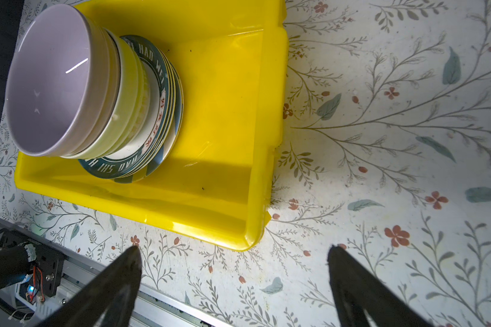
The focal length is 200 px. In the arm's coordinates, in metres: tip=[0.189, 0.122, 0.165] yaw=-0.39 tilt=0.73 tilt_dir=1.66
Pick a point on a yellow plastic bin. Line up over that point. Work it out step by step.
Yellow plastic bin: at (211, 15)
Where the gripper would land: (266, 228)
Offset right in the picture ≈ -0.071 m
Offset up in the picture ≈ 0.222 m
Picture right, in the arm's axes = (cos(yaw), sin(yaw)) = (cos(-0.39), sin(-0.39)) = (0.925, -0.380)
Picture up, in the arm's axes = (-sin(yaw), cos(yaw)) = (0.380, 0.925)
Move = offset right × picture right + offset up × picture up = -0.071 × (0.925, -0.380) + 0.222 × (0.380, 0.925) = (0.019, 0.232) m
Target = tip + move = (0.189, 0.122) + (0.019, 0.232) = (0.208, 0.354) m
Length of the move = √(0.019² + 0.232²) = 0.233 m
Lined up already (within 0.02 m)? 0.233 ≥ 0.02, so no
